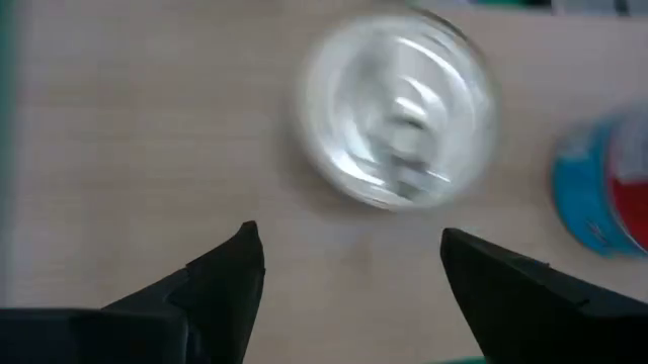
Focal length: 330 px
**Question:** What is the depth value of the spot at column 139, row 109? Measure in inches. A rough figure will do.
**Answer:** 6 inches

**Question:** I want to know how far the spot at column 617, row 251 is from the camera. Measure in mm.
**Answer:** 166 millimetres

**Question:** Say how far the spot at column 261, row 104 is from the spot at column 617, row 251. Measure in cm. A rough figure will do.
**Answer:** 19 centimetres

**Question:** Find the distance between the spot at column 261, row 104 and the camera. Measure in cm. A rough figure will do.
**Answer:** 15 centimetres

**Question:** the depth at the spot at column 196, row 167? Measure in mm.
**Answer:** 144 millimetres

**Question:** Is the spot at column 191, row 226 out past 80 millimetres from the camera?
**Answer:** yes

